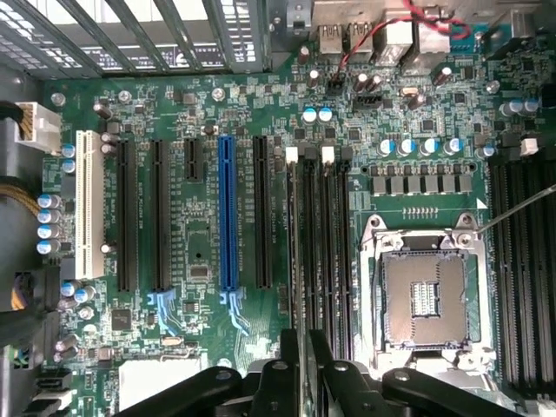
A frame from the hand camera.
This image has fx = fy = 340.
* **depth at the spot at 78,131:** 0.196 meters.
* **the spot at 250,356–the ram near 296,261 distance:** 0.064 meters.
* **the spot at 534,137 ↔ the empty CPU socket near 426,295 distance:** 0.118 meters.
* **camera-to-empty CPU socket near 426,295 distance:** 0.204 meters.
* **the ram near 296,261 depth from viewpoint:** 0.202 meters.
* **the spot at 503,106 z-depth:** 0.211 meters.
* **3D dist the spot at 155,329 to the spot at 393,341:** 0.142 meters.
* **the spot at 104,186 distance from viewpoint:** 0.209 meters.
